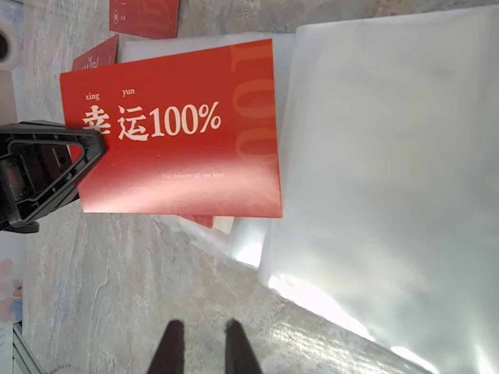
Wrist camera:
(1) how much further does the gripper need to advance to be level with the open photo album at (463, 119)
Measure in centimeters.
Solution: 6.3 centimeters
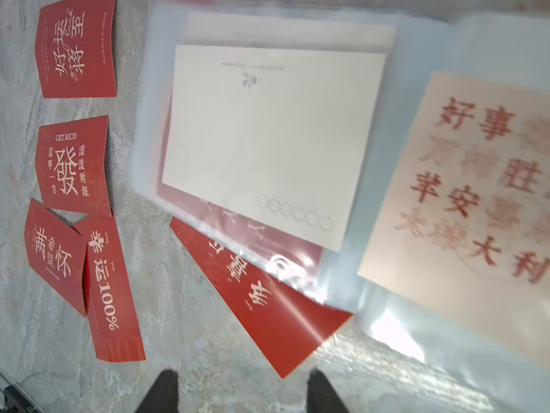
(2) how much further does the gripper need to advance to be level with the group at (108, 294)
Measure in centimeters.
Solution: 20.0 centimeters
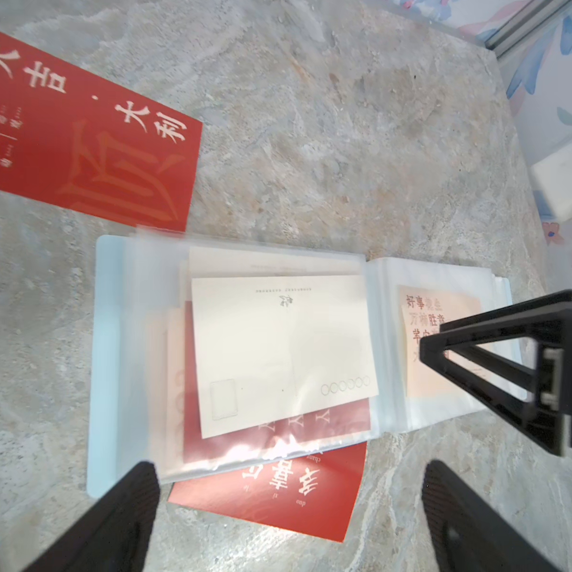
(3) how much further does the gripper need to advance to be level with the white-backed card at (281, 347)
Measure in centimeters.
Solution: 12.3 centimeters
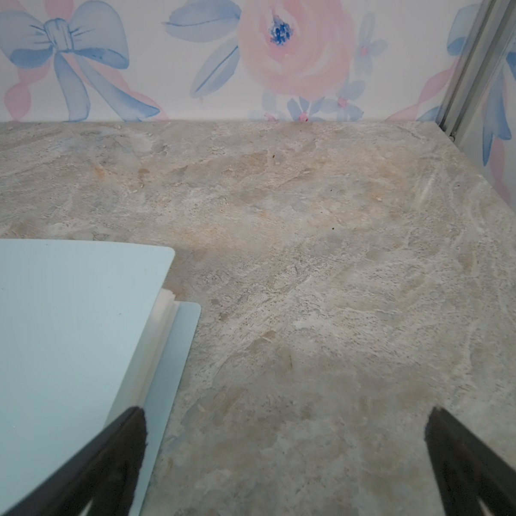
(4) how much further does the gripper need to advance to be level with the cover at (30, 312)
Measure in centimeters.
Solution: 5.4 centimeters
